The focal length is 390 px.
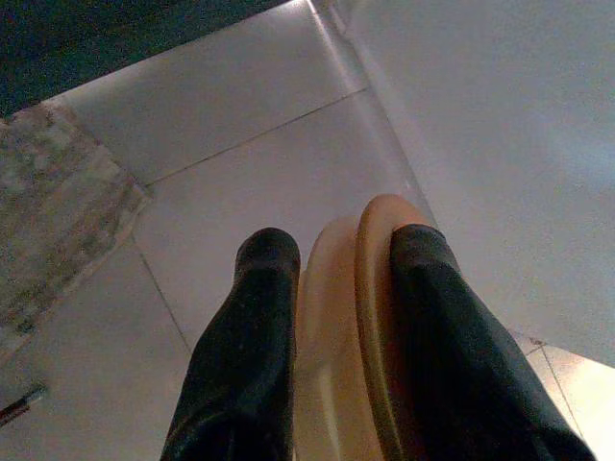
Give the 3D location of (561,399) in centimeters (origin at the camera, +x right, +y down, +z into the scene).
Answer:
(51.4, 34.7, 79.9)

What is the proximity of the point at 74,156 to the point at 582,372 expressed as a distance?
1080mm

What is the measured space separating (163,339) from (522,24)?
705 millimetres

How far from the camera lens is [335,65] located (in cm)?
74.8

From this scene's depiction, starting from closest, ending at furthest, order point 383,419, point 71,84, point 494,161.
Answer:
point 383,419, point 494,161, point 71,84

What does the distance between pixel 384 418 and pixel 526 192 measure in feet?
1.70

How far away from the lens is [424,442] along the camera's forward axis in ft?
0.19

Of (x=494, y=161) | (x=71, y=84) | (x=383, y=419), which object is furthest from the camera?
(x=71, y=84)

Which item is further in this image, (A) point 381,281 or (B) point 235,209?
(B) point 235,209

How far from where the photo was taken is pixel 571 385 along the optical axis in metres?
0.80

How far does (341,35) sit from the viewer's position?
2.453ft

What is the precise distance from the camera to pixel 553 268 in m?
0.52

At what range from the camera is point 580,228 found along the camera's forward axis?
1.431ft

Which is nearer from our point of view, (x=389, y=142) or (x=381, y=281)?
(x=381, y=281)

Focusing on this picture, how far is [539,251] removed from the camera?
528mm

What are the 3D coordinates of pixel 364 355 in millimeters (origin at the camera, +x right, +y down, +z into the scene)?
(9, 22, 68)

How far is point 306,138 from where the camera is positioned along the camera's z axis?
742 millimetres

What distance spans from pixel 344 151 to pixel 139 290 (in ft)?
1.50

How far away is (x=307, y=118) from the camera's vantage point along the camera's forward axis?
74.3cm

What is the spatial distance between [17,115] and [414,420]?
85.8 centimetres

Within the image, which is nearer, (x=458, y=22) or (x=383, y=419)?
(x=383, y=419)

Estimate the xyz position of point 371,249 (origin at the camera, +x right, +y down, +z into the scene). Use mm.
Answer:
(13, 4, 87)
